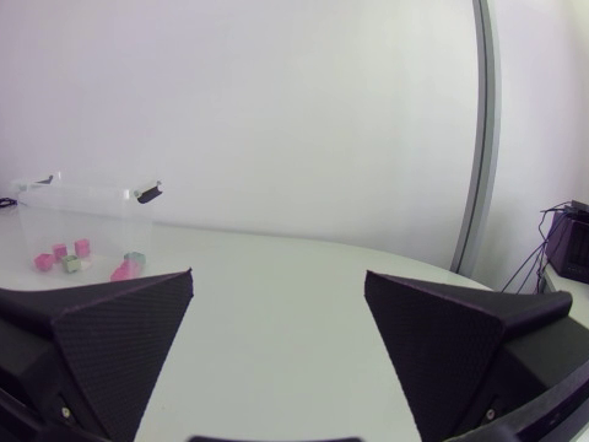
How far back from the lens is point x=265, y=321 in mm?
401 mm
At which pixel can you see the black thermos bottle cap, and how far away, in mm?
black thermos bottle cap not found
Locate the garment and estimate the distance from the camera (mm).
not found
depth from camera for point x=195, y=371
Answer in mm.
275 mm
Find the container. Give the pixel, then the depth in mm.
x=86, y=214, 340 mm
